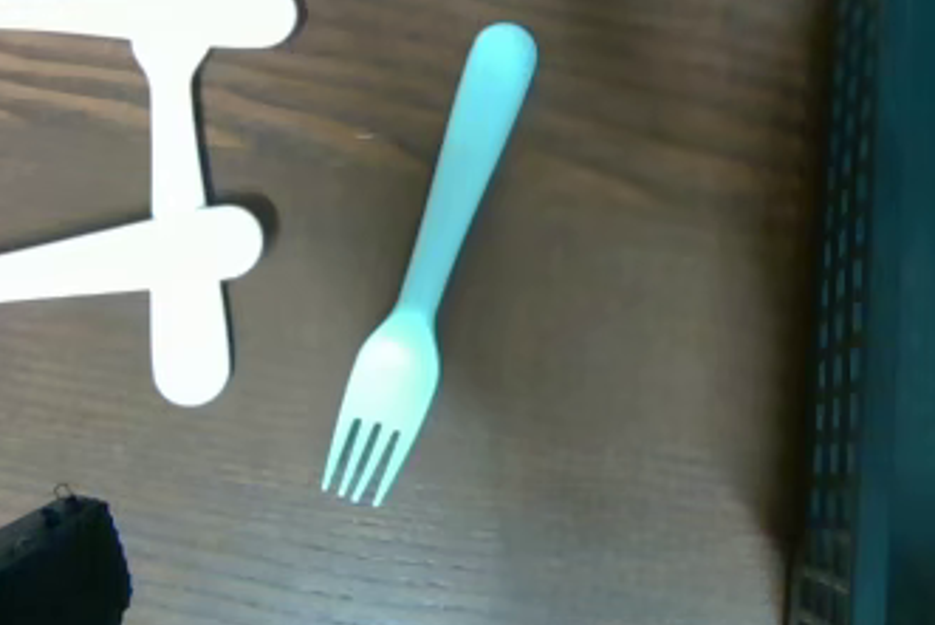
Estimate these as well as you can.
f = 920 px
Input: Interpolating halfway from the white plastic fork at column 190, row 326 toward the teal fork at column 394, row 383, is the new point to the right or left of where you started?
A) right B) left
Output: A)
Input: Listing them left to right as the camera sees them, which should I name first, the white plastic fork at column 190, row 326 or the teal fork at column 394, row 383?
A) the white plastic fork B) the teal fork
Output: A)
